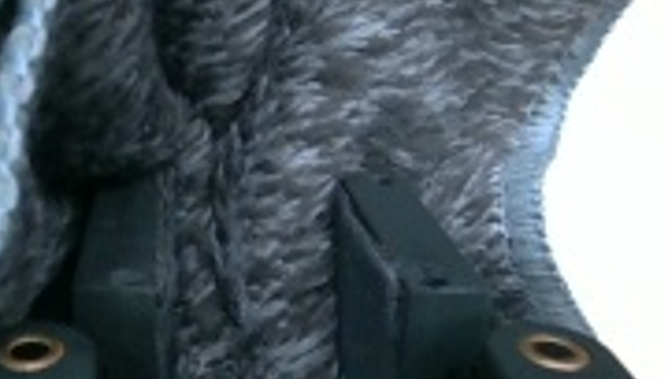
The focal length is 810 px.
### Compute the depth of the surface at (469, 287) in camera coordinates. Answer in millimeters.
79 mm

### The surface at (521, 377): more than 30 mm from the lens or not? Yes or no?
yes

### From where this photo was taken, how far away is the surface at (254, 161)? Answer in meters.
0.109 m

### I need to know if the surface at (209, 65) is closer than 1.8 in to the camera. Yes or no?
no

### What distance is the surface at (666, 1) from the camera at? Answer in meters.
0.264 m

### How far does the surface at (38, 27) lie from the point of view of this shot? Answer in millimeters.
71 mm

